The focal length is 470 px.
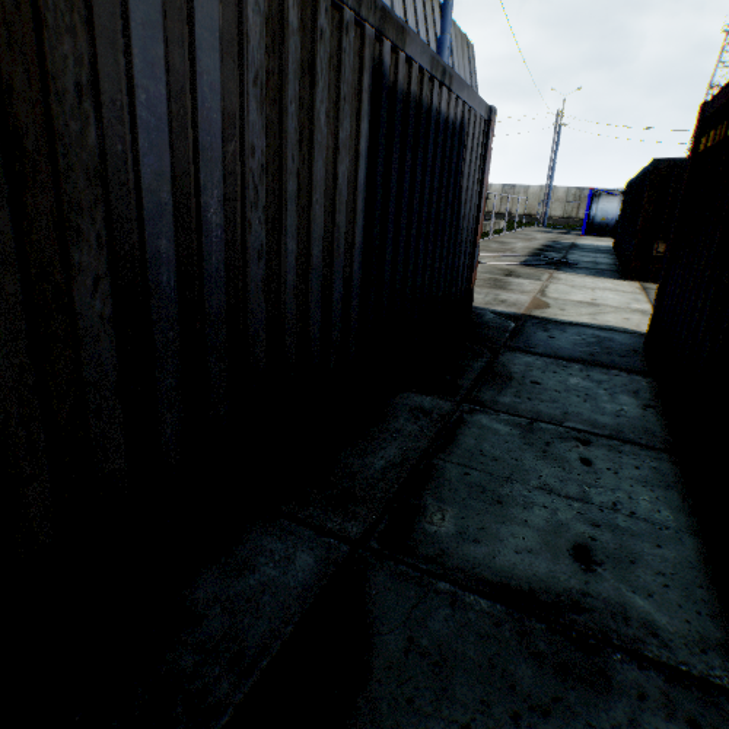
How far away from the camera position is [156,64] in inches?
64.7

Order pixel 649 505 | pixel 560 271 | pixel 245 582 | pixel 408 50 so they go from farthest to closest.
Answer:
pixel 560 271, pixel 408 50, pixel 649 505, pixel 245 582

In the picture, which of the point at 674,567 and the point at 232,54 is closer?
the point at 232,54

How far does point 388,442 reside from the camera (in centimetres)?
352

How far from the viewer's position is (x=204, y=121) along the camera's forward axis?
1.90m

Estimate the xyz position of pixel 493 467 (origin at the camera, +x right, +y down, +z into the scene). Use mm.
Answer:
(891, 698, 3283)

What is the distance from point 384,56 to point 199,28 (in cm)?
184

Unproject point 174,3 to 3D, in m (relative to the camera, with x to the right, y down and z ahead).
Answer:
(-0.72, -1.37, 1.67)

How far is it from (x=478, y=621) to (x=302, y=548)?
0.90 meters

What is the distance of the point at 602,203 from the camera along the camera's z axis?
28347 mm

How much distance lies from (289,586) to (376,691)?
0.60 meters

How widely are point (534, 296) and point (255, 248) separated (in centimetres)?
792

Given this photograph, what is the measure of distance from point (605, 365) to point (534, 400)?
65.8 inches

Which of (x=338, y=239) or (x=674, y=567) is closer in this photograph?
(x=674, y=567)

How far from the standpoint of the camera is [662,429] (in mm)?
3985

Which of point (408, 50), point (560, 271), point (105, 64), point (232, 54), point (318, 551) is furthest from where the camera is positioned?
point (560, 271)

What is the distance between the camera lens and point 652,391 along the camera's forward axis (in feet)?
15.7

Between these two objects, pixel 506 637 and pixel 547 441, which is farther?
pixel 547 441

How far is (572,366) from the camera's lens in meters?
5.36

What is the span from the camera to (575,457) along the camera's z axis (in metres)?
3.48

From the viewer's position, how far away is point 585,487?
10.2 feet

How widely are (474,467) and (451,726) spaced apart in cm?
171

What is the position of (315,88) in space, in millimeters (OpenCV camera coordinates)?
(-277, -1572, 2536)
